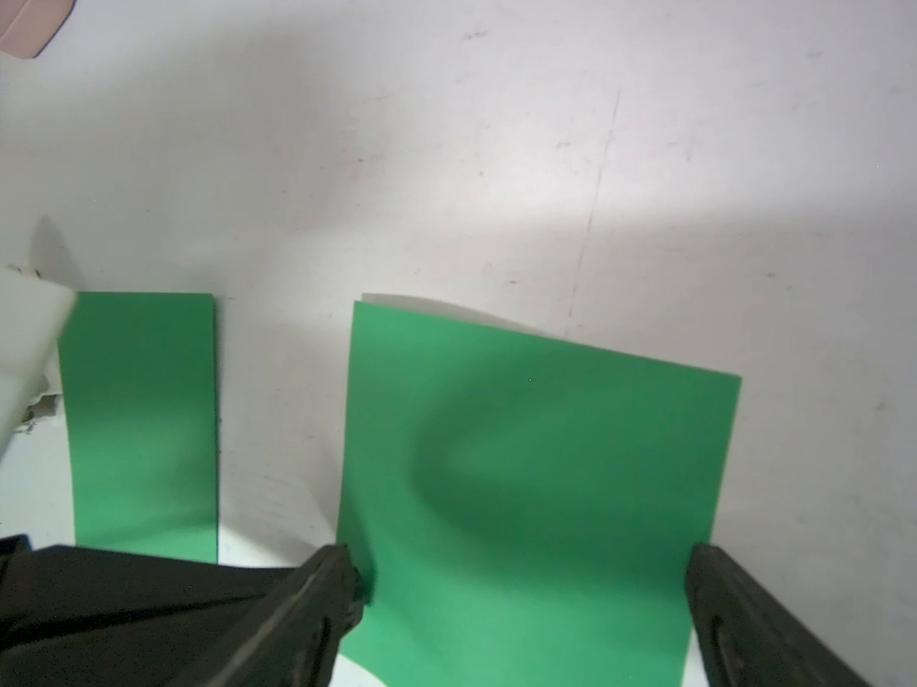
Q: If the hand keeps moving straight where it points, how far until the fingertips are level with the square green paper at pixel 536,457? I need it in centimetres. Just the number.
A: 2.5
